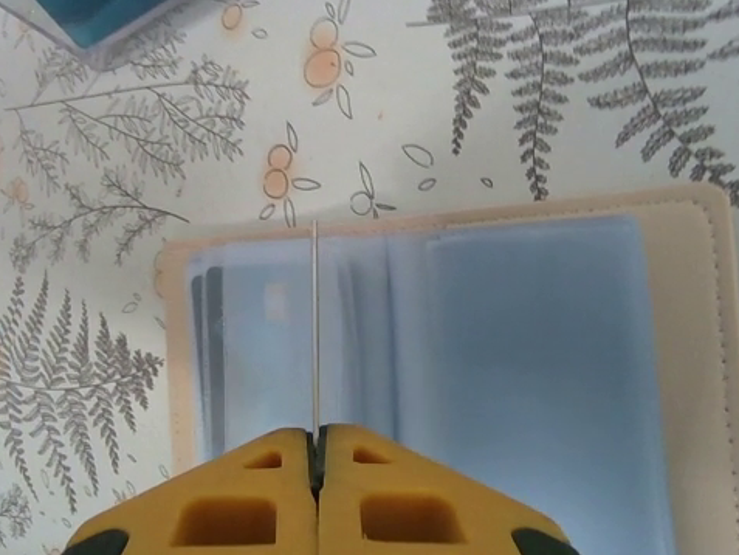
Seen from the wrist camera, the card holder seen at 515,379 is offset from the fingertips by 4.6 centimeters right.
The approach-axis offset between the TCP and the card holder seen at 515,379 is 4.3 centimeters.
